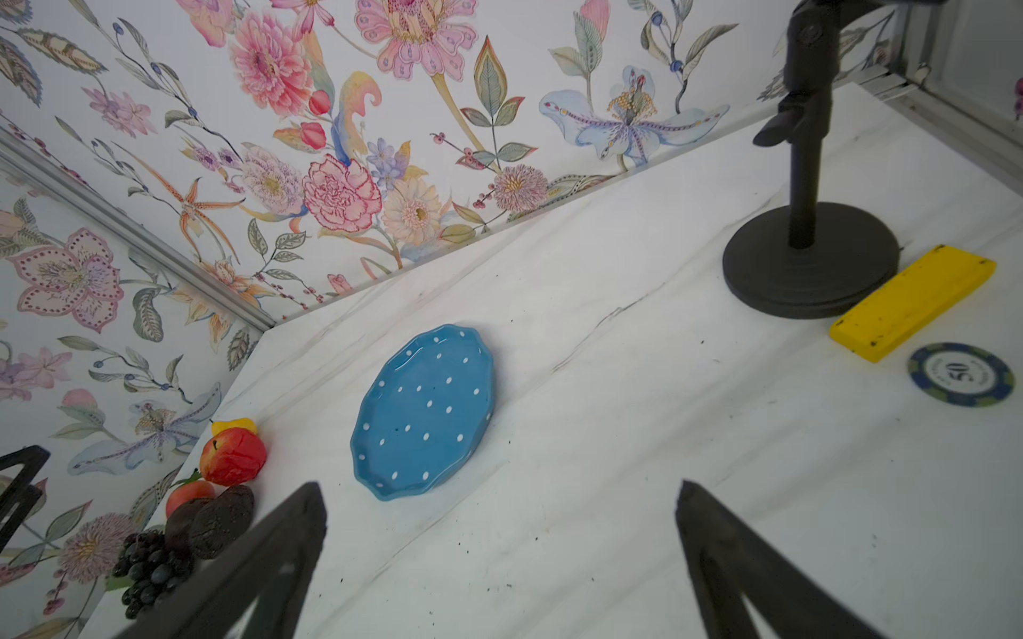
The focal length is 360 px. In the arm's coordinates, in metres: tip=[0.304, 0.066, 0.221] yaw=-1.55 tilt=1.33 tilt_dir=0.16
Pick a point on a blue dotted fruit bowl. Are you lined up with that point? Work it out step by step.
Blue dotted fruit bowl: pixel (428, 404)
Spot straight below the gripper: (669, 631)
Offset right in the image ≈ -0.203 m
Offset up in the image ≈ 0.198 m
Image right, in the arm's axes = (cos(yaw), sin(yaw)) = (cos(-1.55), sin(-1.55)) = (0.021, -1.000)
Image up, in the arm's axes = (-sin(yaw), cos(yaw)) = (1.000, 0.021)
Move = offset right × image right + offset up × image up = -0.203 × (0.021, -1.000) + 0.198 × (1.000, 0.021) = (0.194, 0.207) m
New position = tip + move = (0.304, 0.066) + (0.194, 0.207) = (0.498, 0.273) m
Distance to move = √(0.194² + 0.207²) = 0.284 m
Lined up (within 0.02 m)? 0.284 ≥ 0.02, so no
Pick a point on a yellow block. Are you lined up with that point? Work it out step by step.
Yellow block: pixel (882, 325)
Spot straight below the gripper: (669, 631)
Offset right in the image ≈ 0.188 m
Offset up in the image ≈ 0.135 m
Image right, in the arm's axes = (cos(yaw), sin(yaw)) = (cos(-1.55), sin(-1.55)) = (0.021, -1.000)
Image up, in the arm's axes = (-sin(yaw), cos(yaw)) = (1.000, 0.021)
Move = offset right × image right + offset up × image up = 0.188 × (0.021, -1.000) + 0.135 × (1.000, 0.021) = (0.139, -0.185) m
New position = tip + move = (0.304, 0.066) + (0.139, -0.185) = (0.443, -0.119) m
Distance to move = √(0.139² + (-0.185)²) = 0.231 m
Lined up (within 0.02 m)? 0.231 ≥ 0.02, so no
